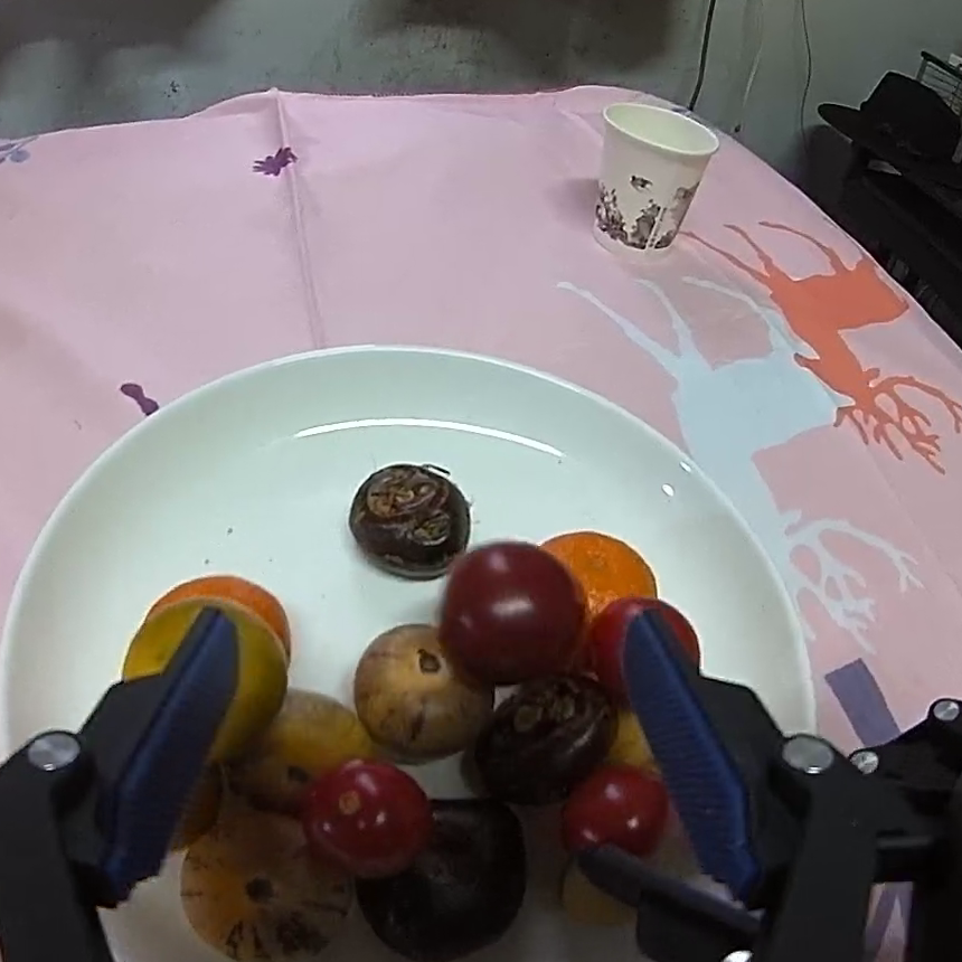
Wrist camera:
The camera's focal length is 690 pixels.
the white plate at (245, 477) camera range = 25.0 cm.
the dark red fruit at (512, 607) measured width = 3.7 cm.
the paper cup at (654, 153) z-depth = 34.7 cm.
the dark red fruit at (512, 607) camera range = 16.7 cm.
